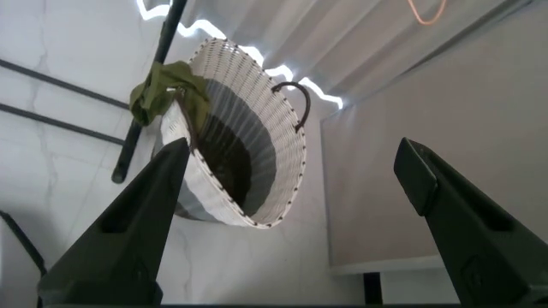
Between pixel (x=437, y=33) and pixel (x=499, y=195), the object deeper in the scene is pixel (x=437, y=33).
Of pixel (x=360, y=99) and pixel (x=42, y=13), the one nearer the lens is pixel (x=42, y=13).
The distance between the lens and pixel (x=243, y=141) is 102 cm.
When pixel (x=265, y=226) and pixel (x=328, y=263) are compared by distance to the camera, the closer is pixel (x=265, y=226).
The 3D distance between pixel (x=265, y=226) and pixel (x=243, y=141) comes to 43 cm.
